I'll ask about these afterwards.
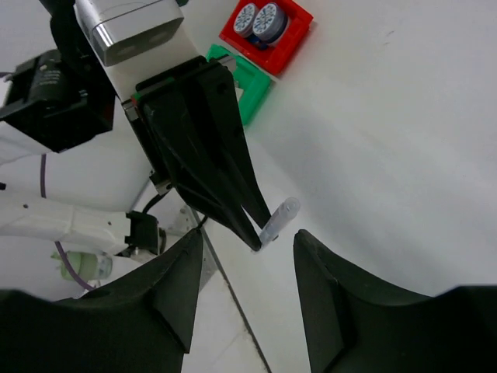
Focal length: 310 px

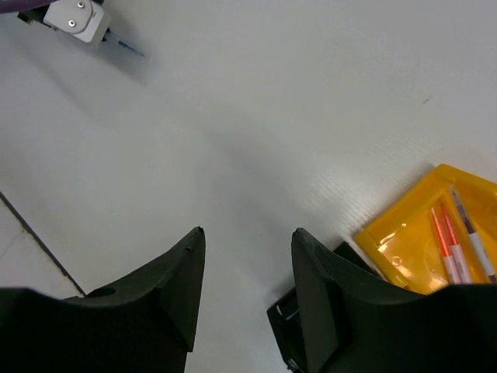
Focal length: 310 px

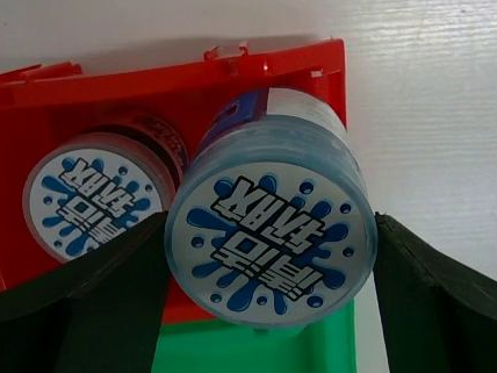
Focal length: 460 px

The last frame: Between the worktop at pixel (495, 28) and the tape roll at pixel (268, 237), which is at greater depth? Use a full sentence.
For the worktop at pixel (495, 28) versus the tape roll at pixel (268, 237), the deeper object is the worktop.

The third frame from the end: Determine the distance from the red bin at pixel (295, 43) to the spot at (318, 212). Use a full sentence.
Between the red bin at pixel (295, 43) and the spot at (318, 212), the distance is 322 millimeters.

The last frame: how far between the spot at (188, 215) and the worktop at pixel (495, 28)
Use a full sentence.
Between the spot at (188, 215) and the worktop at pixel (495, 28), the distance is 223 millimeters.

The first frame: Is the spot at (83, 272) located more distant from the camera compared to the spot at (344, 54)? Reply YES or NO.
YES

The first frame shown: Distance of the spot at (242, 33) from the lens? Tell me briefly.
The depth of the spot at (242, 33) is 610 millimeters.

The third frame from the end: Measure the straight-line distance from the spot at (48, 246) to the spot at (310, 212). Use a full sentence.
The actual distance between the spot at (48, 246) and the spot at (310, 212) is close to 806 millimeters.

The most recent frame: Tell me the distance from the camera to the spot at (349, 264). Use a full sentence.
From the look of it, the spot at (349, 264) is 135 millimeters from the camera.

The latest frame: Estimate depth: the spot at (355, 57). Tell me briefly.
The spot at (355, 57) sits 257 millimeters from the camera.

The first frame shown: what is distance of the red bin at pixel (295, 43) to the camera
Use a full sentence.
The red bin at pixel (295, 43) sits 562 millimeters from the camera.

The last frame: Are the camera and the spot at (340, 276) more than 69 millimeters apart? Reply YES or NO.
YES

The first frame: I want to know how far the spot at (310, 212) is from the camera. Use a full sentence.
The picture puts the spot at (310, 212) at a depth of 471 millimeters.

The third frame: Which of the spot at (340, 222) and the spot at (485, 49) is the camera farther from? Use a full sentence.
From the camera's viewpoint, the farther of the spot at (340, 222) and the spot at (485, 49) is the spot at (485, 49).

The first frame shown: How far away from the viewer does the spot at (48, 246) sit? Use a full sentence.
The picture puts the spot at (48, 246) at a depth of 878 millimeters.

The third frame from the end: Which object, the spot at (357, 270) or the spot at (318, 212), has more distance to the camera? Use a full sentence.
Ranking the spot at (357, 270) and the spot at (318, 212) by depth, the farther comes out as the spot at (318, 212).

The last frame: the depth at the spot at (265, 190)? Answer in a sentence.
The distance from the camera to the spot at (265, 190) comes out to 126 millimeters.

